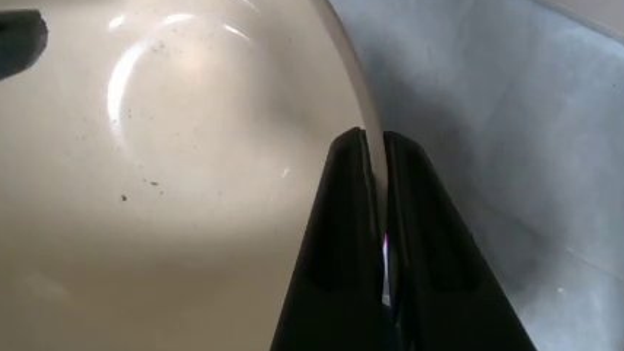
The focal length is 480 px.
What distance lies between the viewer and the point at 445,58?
63.5 cm

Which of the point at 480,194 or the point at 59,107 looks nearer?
the point at 59,107

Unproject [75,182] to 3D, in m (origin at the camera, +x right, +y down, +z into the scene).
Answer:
(-0.086, 0.003, 0.179)

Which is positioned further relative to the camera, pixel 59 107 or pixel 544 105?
pixel 544 105

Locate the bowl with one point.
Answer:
(139, 175)

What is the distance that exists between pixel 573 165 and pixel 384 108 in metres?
0.26

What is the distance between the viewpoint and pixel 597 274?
58.9cm

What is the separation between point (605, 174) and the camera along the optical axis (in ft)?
1.89

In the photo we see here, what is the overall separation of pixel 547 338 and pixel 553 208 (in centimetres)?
17.3

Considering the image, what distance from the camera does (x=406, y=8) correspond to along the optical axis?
0.65m

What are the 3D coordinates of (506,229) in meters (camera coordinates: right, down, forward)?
(0.262, 0.072, 0.626)

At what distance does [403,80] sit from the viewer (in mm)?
656

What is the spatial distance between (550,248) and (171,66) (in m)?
0.58

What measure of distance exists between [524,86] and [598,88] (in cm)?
8.8

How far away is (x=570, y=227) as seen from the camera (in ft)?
1.96

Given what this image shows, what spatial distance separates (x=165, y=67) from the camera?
0.556 ft

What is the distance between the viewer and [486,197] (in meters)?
0.63
